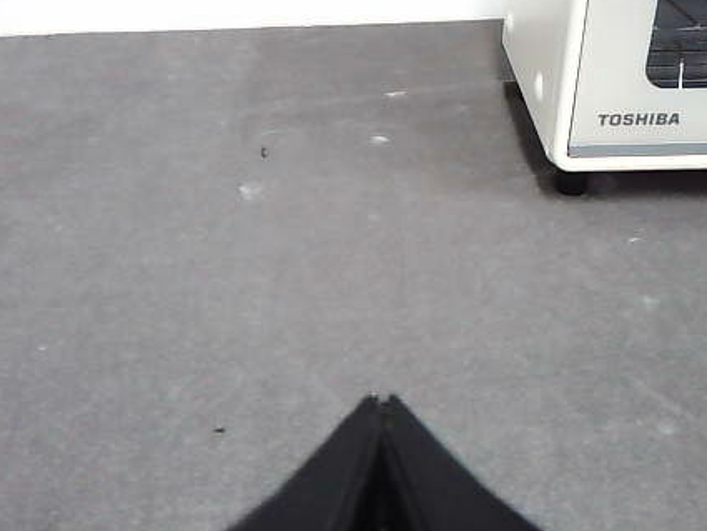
Of the two, pixel column 474, row 32 and pixel column 411, row 247, which one is farther back?
Pixel column 474, row 32.
Pixel column 546, row 425 and pixel column 627, row 312: which one is nearer to the camera?
Pixel column 546, row 425.
Which object lies further away from the lens, pixel column 52, row 495 or pixel column 80, row 238?
Pixel column 80, row 238.
What's the as-the-crow-flies distance from pixel column 411, row 247 to pixel column 627, row 312?
10.9 cm.
What's the distance between pixel column 80, row 238 and pixel column 130, row 513?
18.5 cm.
Tell me the distance between pixel column 474, row 32 and pixel column 52, row 495.
53.4 cm.
